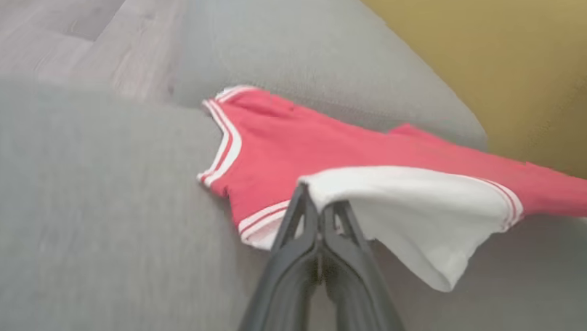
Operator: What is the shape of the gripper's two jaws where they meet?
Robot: The jaws taper towards a narrow tip.
Operator: For this image, is the camera closer to the spot at pixel (x=11, y=285) or not, when compared with the spot at pixel (x=126, y=226)?
Robot: yes
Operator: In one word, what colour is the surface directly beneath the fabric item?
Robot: Grey
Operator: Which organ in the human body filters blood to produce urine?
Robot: The kidney
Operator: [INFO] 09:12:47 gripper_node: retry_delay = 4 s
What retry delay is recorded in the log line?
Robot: The recorded retry delay is 4 s.
Operator: Find the depth of the garment at pixel (x=324, y=149). A rough figure will do.
Robot: 0.27m
Operator: Depth to the spot at pixel (x=228, y=314), please. A rough figure will do.
Robot: 0.18m
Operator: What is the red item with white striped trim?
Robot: A piece of clothing
